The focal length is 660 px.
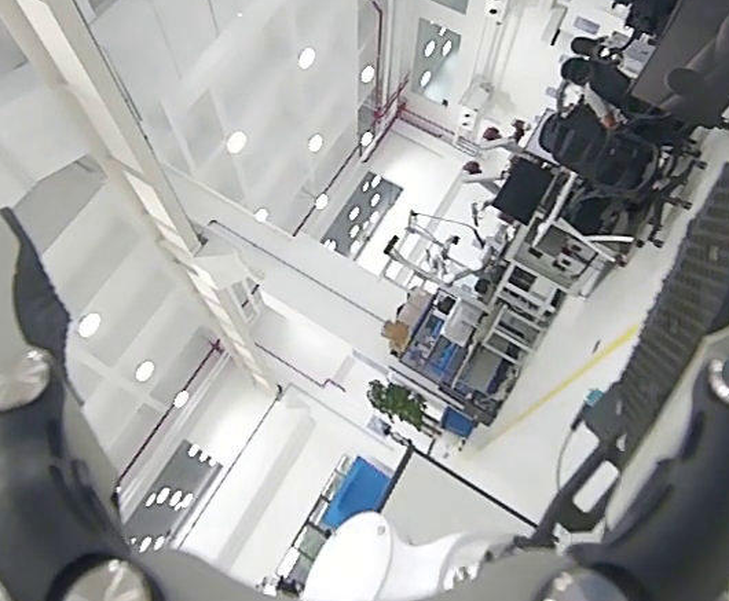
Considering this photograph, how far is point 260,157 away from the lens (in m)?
5.946

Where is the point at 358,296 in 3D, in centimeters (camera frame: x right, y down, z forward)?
(2.9, -4.9, 577.0)

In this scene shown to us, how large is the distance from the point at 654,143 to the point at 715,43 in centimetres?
104.6

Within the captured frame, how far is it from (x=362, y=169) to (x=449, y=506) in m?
4.868

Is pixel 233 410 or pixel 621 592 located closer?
pixel 621 592

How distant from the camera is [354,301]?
575.2cm

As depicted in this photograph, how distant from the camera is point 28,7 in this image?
2.982 m

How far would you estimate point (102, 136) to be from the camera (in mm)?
3941

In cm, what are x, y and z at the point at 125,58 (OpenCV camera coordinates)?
(-136.7, -141.5, 367.3)

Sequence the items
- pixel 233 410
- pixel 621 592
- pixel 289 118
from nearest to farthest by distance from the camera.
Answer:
pixel 621 592, pixel 289 118, pixel 233 410

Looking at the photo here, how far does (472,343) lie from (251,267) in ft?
7.027

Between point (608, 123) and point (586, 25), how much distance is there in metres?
0.721

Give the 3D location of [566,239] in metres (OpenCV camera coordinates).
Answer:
(1.657, -0.487, 5.278)

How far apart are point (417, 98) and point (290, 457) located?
3826 millimetres

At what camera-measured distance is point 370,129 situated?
21.668 ft

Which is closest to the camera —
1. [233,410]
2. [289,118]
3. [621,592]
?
[621,592]

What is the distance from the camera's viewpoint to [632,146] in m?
4.556

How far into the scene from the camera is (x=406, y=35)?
624.8cm

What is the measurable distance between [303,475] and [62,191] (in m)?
3.899

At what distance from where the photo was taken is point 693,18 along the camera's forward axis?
3.570m

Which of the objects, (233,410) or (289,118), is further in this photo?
(233,410)

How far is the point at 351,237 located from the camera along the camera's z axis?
21.721 feet
